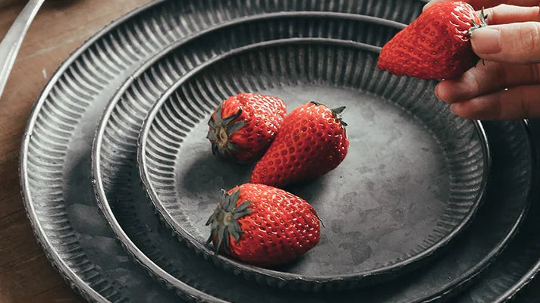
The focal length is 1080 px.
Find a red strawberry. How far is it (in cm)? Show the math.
Location: (263, 225)
Opposite edges: (208, 220), (318, 229)
Size in the image = √((318 - 208)² + (229 - 220)²) = 110 px
True size ≈ 5.0 cm
Depth = focal length × true size / size in the image = 1080 × 5.0 / 110 = 49.1 cm
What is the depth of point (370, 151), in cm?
54.5
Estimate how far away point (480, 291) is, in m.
0.48
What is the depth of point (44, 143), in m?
0.54
